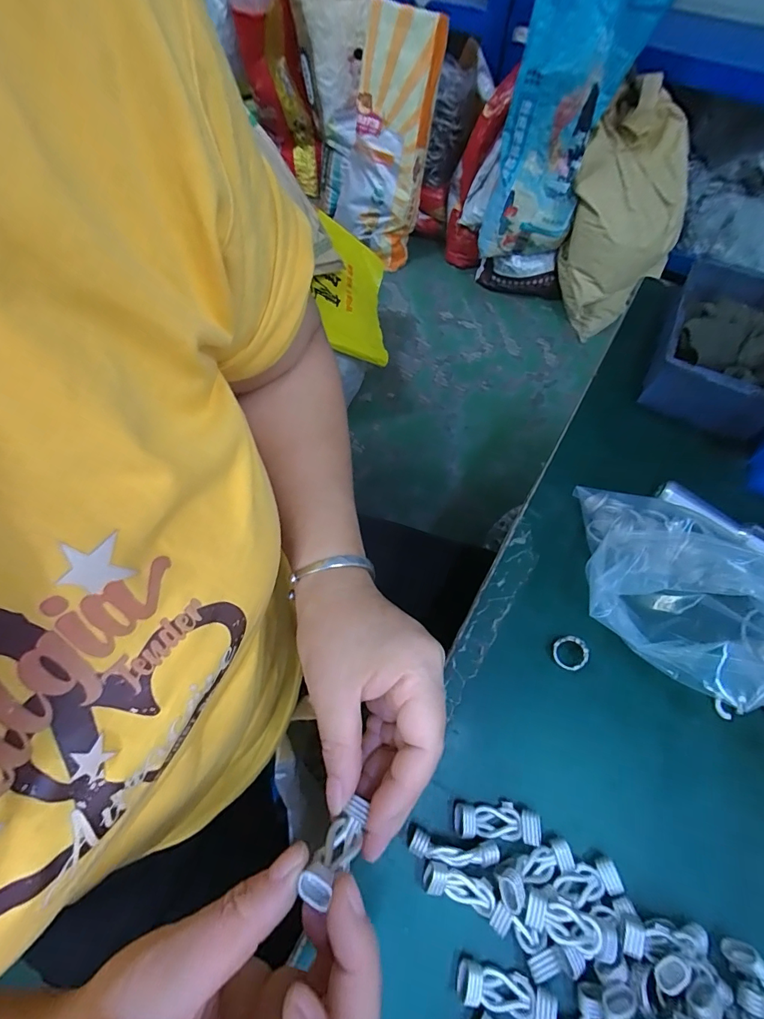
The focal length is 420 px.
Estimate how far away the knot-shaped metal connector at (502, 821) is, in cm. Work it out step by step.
Endpoints: (452, 816), (541, 826)
Actual size ≈ 4.8 cm
Apparent size = sqrt((541 - 452)^2 + (826 - 816)^2) = 90 px
Distance from the camera = focal length * actual size / apparent size = 420 * 4.8 / 90 = 22.4 cm
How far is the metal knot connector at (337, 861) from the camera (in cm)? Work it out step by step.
Endpoints: (364, 799), (306, 905)
Actual size ≈ 5.0 cm
Apparent size = sqrt((364 - 306)^2 + (905 - 799)^2) = 121 px
Distance from the camera = focal length * actual size / apparent size = 420 * 5.0 / 121 = 17.4 cm
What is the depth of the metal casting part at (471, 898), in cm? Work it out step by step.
Endpoints: (425, 868), (513, 919)
Actual size ≈ 5.2 cm
Apparent size = sqrt((513 - 425)^2 + (919 - 868)^2) = 102 px
Distance from the camera = focal length * actual size / apparent size = 420 * 5.2 / 102 = 21.4 cm
